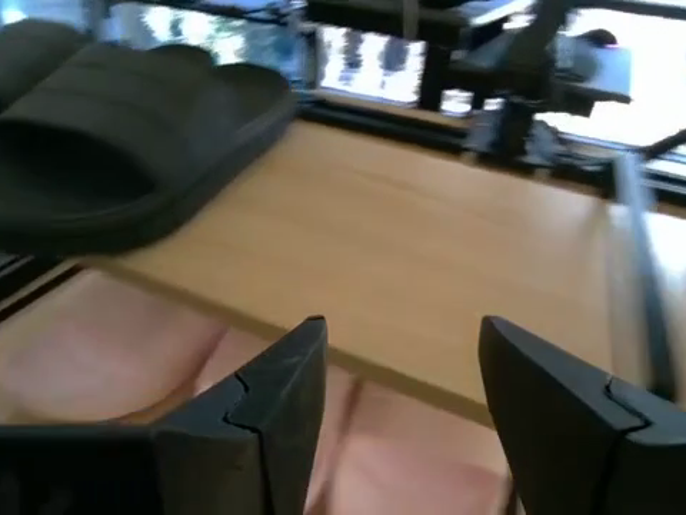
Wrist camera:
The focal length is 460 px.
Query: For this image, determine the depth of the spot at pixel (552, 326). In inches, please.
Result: Approx. 7.7 inches
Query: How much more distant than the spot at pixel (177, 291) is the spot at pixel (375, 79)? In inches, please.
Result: Approx. 34.5 inches
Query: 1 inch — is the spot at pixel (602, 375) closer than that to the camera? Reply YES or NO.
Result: NO
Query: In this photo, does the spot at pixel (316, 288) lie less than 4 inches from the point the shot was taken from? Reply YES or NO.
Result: NO
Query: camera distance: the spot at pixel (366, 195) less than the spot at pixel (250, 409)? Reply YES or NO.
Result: NO
